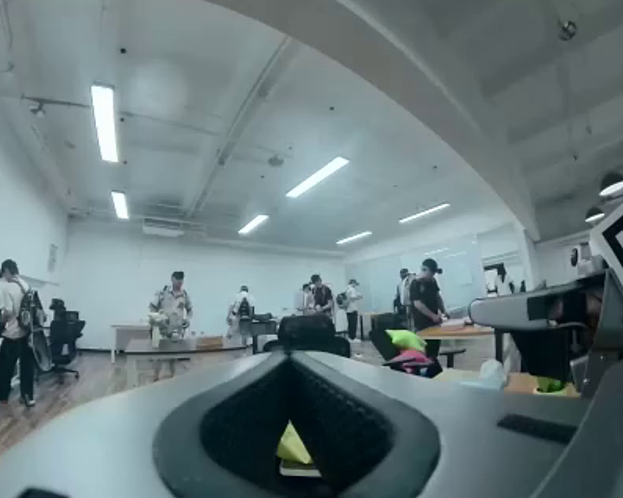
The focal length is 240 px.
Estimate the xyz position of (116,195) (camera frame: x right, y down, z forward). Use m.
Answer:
(-2.933, -0.799, 2.839)

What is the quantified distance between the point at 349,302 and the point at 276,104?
5.087 metres

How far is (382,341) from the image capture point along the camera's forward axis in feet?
6.769

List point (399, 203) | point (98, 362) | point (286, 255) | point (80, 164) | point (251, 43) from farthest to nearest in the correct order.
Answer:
point (286, 255), point (399, 203), point (98, 362), point (80, 164), point (251, 43)

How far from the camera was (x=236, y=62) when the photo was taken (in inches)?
72.94

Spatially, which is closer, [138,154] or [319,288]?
[138,154]

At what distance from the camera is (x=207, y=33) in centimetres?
149.1

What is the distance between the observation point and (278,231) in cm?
666.7

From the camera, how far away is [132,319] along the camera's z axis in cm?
409.7

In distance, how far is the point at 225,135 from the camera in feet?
9.277

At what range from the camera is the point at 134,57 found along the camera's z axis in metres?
1.457

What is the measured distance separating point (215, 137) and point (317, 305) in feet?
11.758

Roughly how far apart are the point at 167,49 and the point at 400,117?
10.211 ft

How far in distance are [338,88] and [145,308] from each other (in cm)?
539.7

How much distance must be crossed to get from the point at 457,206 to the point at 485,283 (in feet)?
6.079

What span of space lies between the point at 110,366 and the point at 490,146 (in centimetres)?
605.8

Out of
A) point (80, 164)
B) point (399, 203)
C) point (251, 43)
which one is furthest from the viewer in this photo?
point (399, 203)

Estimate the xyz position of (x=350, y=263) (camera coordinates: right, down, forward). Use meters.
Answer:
(1.157, 0.416, 6.986)

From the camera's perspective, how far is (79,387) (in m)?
2.082

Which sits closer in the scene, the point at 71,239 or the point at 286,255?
the point at 71,239

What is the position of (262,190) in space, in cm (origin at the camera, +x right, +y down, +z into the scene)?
(-101.9, -123.7, 484.2)

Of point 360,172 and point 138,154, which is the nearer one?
point 138,154

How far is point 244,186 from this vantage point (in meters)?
4.547
